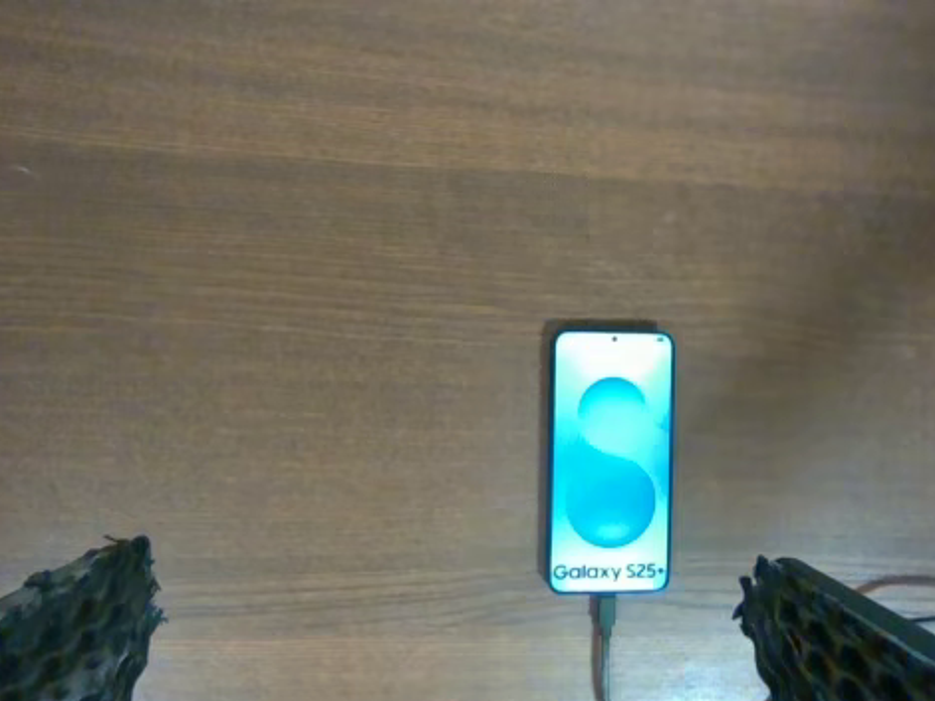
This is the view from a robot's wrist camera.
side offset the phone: right: 9 cm
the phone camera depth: 39 cm
